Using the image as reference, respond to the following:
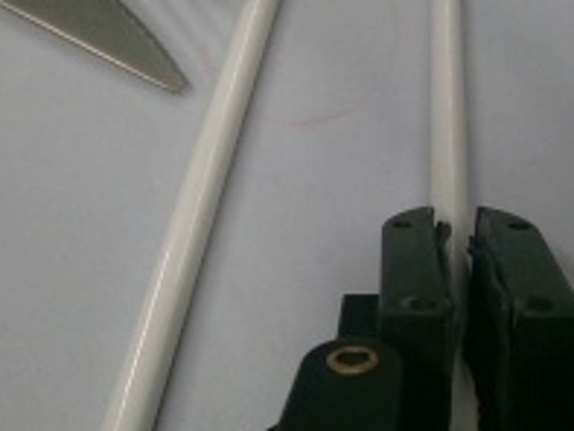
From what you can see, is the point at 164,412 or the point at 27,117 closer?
the point at 164,412

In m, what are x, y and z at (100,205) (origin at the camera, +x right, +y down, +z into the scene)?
(-0.034, -0.002, 0.123)

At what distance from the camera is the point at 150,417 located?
11.1 centimetres

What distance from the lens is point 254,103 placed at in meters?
0.124

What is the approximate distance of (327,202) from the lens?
0.380 feet

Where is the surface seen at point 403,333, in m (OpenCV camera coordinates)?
(0.013, 0.013, 0.070)

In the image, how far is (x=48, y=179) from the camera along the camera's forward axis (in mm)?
127

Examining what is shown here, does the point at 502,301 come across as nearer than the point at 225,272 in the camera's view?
Yes

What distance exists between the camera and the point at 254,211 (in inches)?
4.64

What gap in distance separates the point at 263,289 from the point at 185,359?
18 millimetres

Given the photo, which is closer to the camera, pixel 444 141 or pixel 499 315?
pixel 499 315

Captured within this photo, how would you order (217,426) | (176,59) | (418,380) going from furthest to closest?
(176,59) → (217,426) → (418,380)

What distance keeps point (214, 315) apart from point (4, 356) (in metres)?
0.037

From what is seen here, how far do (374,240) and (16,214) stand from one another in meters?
0.066

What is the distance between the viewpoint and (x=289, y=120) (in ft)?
0.400

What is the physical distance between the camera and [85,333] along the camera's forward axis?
117 mm

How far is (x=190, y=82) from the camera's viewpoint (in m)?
0.128

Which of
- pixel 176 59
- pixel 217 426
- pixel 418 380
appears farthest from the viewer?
pixel 176 59

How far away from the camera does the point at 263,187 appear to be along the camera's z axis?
4.68 inches

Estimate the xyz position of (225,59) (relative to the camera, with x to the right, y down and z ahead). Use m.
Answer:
(-0.011, -0.031, 0.128)

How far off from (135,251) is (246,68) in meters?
0.041
